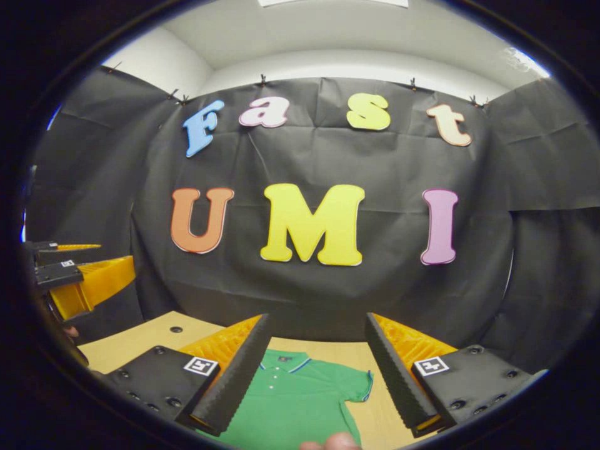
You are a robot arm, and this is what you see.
**Find the depth of pixel [455, 130]. [inches] Reply in plain English.**
The depth is 25.0 inches.

**camera distance: pixel [381, 121] less than pixel [437, 183]? Answer yes or no.**
no

**How far does the camera sit from pixel [288, 365] in inches? Reply in plain English.**
18.2 inches or so.

**Depth of pixel [300, 299] from the viewer in inches? Reply in plain English.**
Estimated at 25.3 inches.

**Estimate, in the real 3D scene, the distance from pixel [288, 365] to pixel [437, 183]. [inches] Reply in plain English.**
Estimated: 35.0 inches.

**Pixel [425, 244] — depth in inches? Reply in plain English.**
23.4 inches, roughly.

